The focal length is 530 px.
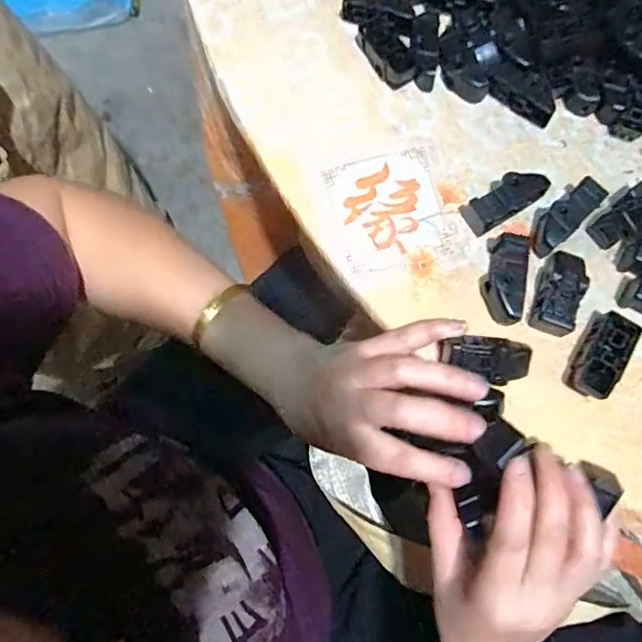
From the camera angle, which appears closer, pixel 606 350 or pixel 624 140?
pixel 606 350

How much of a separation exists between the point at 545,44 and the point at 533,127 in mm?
49

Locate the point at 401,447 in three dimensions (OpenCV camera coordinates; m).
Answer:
(0.043, 0.066, 0.273)

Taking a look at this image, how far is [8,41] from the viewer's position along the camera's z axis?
1.935ft

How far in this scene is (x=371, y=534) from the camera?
17.96 inches

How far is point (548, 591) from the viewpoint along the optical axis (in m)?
0.250

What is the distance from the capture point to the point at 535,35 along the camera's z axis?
323 mm

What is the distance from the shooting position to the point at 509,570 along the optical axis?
250 mm

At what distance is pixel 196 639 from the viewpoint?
0.912 ft

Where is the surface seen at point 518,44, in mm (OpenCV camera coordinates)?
(124, -172, 327)

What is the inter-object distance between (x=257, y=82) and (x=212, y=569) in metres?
0.296

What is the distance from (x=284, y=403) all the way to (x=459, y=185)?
0.573 ft

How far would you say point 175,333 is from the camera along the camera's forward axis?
1.169 feet

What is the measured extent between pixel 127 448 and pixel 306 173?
0.624 ft

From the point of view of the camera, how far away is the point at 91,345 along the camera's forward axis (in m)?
0.323

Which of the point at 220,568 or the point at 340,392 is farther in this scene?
the point at 220,568

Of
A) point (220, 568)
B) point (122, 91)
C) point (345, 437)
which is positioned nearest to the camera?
point (345, 437)

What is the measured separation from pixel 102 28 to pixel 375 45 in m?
1.136

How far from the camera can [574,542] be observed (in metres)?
0.249

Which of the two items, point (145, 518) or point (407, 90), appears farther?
point (407, 90)

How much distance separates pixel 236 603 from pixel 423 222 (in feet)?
0.822

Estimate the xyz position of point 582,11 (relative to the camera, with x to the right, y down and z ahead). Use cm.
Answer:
(15.9, -18.7, 31.3)

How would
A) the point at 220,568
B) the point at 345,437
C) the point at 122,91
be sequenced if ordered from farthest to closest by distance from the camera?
the point at 122,91 → the point at 220,568 → the point at 345,437
